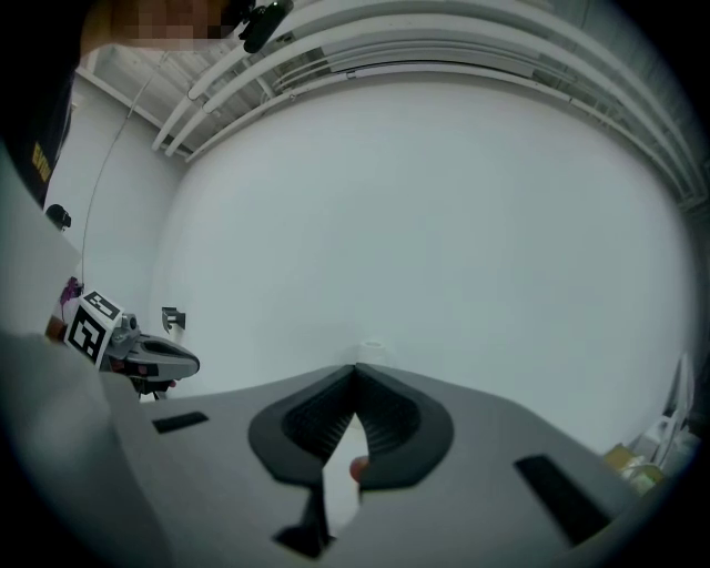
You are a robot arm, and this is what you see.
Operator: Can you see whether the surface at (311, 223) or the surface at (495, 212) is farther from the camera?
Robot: The surface at (311, 223)
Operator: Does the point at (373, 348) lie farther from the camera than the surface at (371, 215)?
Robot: No
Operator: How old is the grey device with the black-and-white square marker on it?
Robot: I can't tell its age from a photo.
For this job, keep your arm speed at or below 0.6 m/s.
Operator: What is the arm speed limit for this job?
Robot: 0.6 m/s.
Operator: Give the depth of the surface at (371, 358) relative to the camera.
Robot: 38.4 cm
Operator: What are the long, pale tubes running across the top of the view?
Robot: They look like pipes running along the ceiling.
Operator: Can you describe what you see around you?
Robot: A large, plain white wall fills most of the view, with pale pipes running along the ceiling above it. My black-lined gripper jaws are at the bottom, and a grey device with a black-and-white marker is on the left. Part of a person shows at the upper left, and there is some clutter at the lower right.
